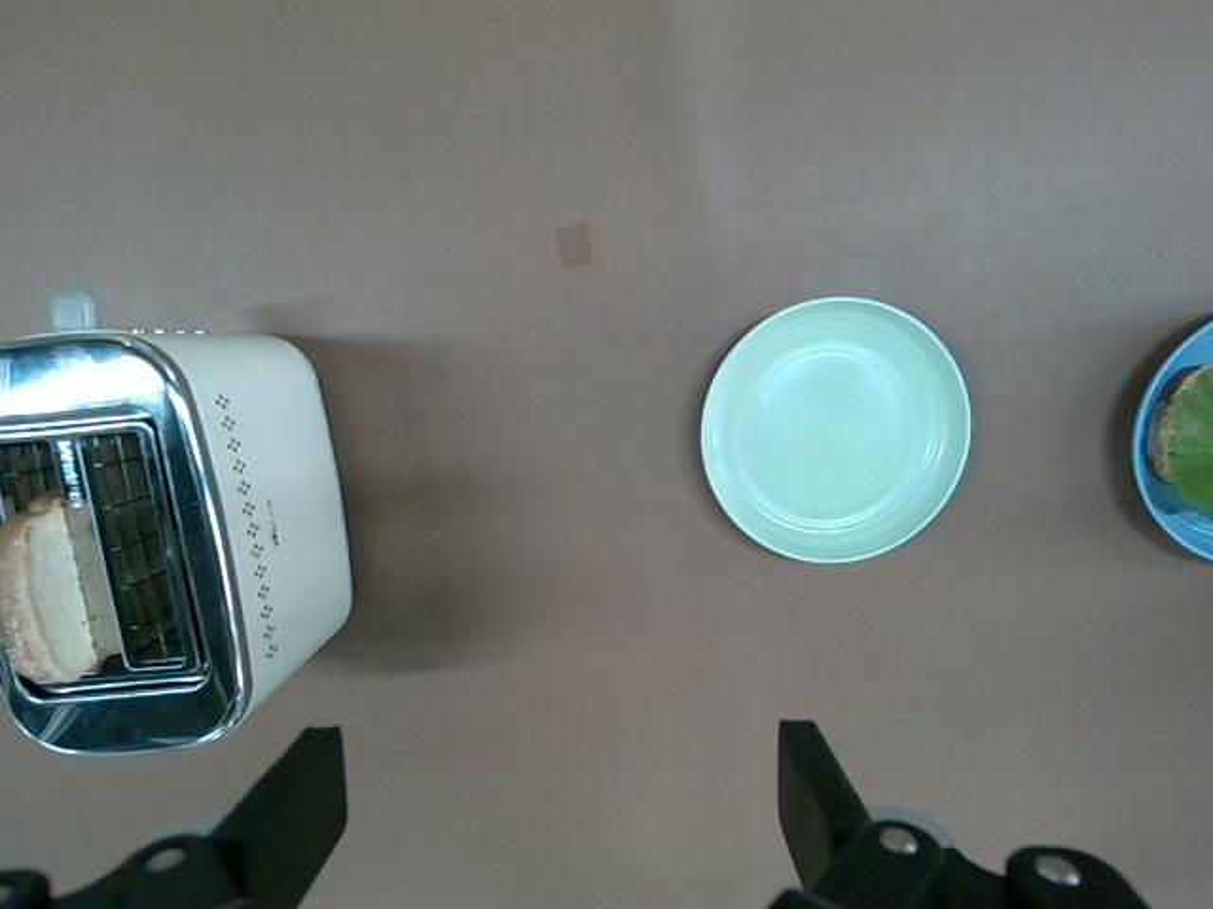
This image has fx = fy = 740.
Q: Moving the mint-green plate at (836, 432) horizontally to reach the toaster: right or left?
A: left
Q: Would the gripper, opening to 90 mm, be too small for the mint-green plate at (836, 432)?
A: yep
